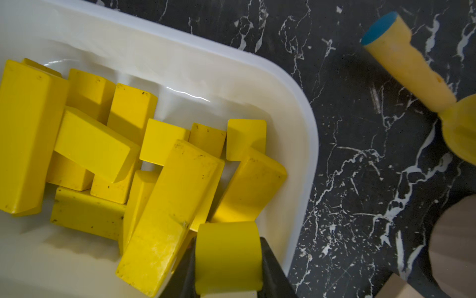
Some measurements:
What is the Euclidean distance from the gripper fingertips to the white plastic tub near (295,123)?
roughly 7.8cm
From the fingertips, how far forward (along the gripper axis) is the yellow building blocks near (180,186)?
Roughly 2.2cm ahead of the tips.
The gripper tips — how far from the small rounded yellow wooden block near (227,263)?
Distance is 1.8cm.
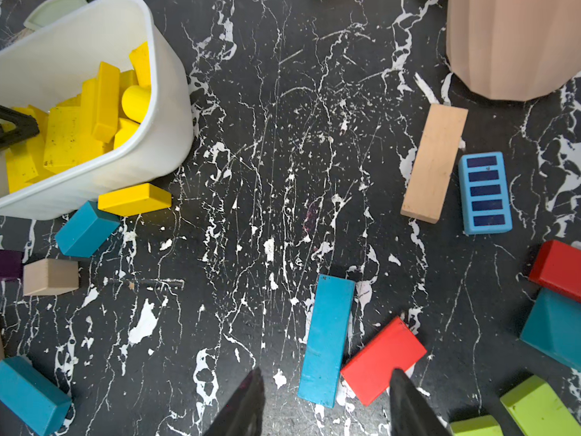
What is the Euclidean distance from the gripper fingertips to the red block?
roughly 11.2cm
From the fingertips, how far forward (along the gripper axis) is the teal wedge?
Roughly 5.7cm ahead of the tips.
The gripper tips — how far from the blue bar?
Distance is 11.1cm.
